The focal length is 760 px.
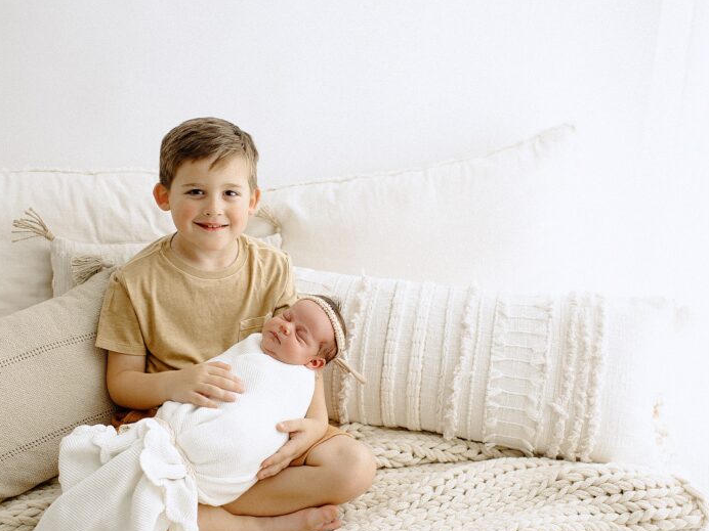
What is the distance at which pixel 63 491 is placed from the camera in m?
1.07

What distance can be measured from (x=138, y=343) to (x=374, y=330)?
0.41 m

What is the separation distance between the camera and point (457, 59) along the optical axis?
6.01 ft

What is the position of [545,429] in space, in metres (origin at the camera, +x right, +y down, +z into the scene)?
(0.32, 0.27, 1.28)

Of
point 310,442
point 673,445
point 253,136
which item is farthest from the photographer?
point 253,136

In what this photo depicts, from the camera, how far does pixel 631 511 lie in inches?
44.5

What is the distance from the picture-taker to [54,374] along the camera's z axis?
1.20 m

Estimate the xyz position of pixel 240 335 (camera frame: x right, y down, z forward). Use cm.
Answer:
(-20, 12, 129)

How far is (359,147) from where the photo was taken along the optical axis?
1.83 meters

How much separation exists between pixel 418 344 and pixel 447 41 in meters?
0.84

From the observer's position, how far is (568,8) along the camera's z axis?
73.3 inches

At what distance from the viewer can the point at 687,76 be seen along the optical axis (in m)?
1.84

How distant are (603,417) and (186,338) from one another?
71 centimetres

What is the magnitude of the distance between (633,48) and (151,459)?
1552 mm

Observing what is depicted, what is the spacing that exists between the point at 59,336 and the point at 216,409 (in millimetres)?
321

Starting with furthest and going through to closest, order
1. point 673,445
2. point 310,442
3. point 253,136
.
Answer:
point 253,136, point 673,445, point 310,442

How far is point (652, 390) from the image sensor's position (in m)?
1.29

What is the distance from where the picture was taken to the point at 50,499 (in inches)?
44.5

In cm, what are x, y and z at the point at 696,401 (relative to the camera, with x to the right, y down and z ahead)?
(77, 31, 176)

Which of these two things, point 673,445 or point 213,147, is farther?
point 673,445

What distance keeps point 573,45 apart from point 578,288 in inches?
23.2

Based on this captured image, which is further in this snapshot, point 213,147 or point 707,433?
point 707,433

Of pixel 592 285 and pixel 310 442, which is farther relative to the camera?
pixel 592 285
